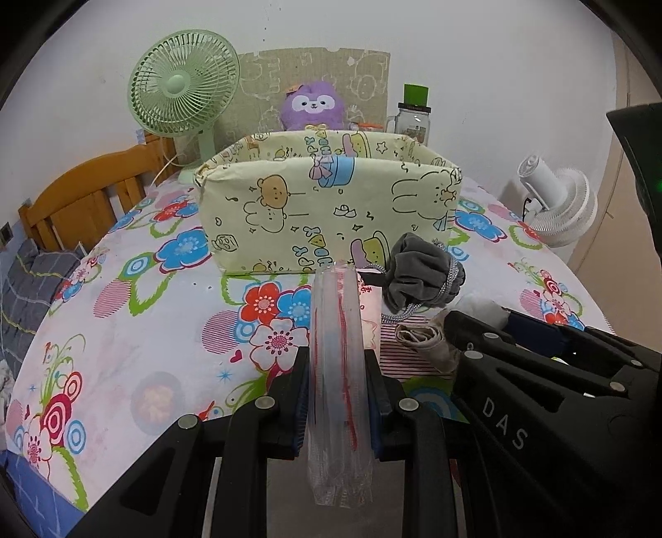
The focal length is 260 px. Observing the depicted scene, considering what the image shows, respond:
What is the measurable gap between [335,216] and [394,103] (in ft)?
1.811

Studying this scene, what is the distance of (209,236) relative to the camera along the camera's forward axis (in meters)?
0.177

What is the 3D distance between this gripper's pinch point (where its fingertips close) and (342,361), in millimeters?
38

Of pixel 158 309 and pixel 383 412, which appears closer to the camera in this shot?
pixel 383 412

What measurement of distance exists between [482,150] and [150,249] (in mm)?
832

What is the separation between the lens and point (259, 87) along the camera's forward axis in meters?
0.448

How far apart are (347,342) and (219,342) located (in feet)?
0.356

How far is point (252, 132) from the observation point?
52.7cm

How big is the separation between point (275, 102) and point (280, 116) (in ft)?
0.241

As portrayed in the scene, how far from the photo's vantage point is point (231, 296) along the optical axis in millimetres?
193

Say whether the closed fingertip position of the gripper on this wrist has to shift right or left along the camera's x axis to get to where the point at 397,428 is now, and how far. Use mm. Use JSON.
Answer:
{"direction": "right", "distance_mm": 20}

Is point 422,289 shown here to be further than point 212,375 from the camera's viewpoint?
Yes

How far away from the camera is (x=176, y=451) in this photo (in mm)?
49

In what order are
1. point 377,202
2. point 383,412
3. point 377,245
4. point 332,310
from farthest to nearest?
point 377,245 → point 377,202 → point 332,310 → point 383,412

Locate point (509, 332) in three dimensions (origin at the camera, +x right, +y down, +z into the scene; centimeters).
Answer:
(11.0, 2.7, 13.0)

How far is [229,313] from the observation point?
180mm

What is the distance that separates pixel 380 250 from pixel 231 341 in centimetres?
13.0

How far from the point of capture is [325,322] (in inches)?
4.10

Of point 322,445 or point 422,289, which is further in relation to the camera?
point 422,289

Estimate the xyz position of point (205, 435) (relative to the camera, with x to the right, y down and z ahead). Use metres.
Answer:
(-0.041, 0.046, 0.063)

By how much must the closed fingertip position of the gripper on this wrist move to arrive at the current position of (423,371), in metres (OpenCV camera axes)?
(0.057, 0.017, 0.018)

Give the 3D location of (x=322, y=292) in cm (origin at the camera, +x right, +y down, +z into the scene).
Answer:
(-0.5, 0.1, 11.4)

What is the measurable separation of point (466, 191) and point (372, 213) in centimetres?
33.2

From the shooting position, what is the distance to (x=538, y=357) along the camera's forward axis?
2.61 inches

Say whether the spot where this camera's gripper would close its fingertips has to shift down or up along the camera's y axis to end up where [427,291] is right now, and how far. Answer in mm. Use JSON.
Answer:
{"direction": "up", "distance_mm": 33}

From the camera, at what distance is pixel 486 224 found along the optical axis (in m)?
0.300

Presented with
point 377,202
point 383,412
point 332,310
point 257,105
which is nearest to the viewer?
point 383,412
